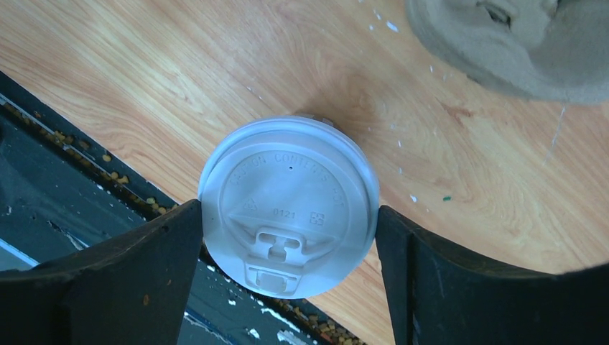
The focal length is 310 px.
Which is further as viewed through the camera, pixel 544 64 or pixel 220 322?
pixel 220 322

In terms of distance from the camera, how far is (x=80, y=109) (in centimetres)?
24.0

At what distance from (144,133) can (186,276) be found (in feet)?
0.518

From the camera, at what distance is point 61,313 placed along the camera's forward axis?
61mm

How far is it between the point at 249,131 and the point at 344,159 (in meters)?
0.042

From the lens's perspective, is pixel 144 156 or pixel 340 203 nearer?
pixel 340 203

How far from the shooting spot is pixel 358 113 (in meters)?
0.220

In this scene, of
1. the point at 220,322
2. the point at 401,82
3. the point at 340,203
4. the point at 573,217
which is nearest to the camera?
the point at 340,203

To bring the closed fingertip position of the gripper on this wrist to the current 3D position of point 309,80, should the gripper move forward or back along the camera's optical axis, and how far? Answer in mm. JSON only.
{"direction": "forward", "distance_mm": 66}

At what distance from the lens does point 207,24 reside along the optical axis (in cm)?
20.8

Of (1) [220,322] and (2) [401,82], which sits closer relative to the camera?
(2) [401,82]

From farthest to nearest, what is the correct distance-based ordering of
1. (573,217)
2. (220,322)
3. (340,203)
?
(220,322) > (573,217) > (340,203)

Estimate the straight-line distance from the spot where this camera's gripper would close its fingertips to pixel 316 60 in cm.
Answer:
11.2

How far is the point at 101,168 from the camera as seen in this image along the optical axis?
28.0 centimetres

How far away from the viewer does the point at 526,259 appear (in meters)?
0.250

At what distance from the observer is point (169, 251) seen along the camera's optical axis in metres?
0.109

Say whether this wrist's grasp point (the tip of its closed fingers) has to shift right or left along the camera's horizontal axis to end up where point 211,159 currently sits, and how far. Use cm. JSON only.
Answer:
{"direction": "left", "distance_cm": 3.4}

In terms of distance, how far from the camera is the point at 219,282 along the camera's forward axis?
0.957ft

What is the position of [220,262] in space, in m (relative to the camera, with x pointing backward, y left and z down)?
(-0.149, 0.039, 0.045)

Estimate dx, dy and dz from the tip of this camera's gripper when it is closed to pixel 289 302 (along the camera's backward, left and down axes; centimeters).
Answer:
(-16.4, 0.6, 11.7)

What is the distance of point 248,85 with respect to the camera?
22.0 centimetres

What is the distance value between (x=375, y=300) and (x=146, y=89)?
0.262 m

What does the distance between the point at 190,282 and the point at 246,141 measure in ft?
0.211

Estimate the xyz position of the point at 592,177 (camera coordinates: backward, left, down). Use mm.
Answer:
(-221, -210, 5)

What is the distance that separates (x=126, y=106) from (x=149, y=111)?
0.018 metres

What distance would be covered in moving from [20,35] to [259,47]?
6.98 inches

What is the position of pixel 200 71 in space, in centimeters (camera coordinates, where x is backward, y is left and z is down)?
(-22.0, 7.2, -7.1)
